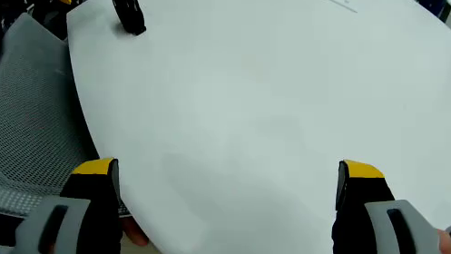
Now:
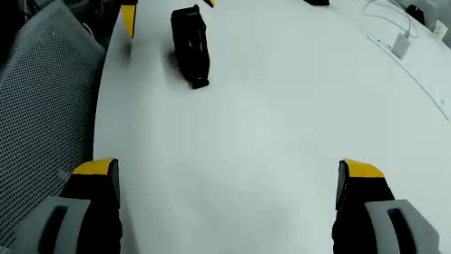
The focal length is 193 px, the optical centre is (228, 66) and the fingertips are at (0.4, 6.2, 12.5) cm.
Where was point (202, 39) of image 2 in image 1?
[135, 1]
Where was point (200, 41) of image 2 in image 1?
[134, 2]
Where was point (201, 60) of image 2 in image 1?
[138, 15]
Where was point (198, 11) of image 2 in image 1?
out of view
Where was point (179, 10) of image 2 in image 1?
out of view
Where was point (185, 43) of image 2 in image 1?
[125, 5]
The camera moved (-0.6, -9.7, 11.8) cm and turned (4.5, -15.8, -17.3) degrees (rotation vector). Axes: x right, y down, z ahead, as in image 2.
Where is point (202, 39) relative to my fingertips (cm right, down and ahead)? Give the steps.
Match in image 1: (135, 1)
Lens distortion: too large to triangulate
Depth ≈ 26.6 cm
Right of the camera = (x - centre x) * depth / focal length = (202 - 228) * 26.6 / 193 = -3.6 cm
Down from the camera = (y - centre y) * depth / focal length = (39 - 66) * 26.6 / 193 = -3.7 cm
Offset = (right, down, depth) - fingertips = (-3.6, -3.7, 26.6) - (0.4, 6.2, 12.5) = (-4.0, -9.9, 14.1) cm
Between the fingers? no
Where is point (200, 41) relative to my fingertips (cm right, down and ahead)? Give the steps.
Match in image 1: (134, 2)
Lens distortion: too large to triangulate
Depth ≈ 26.5 cm
Right of the camera ≈ -4.0 cm
Down from the camera ≈ -3.6 cm
Offset = (right, down, depth) - fingertips = (-4.0, -3.6, 26.5) - (0.4, 6.2, 12.5) = (-4.4, -9.8, 14.0) cm
Between the fingers? no
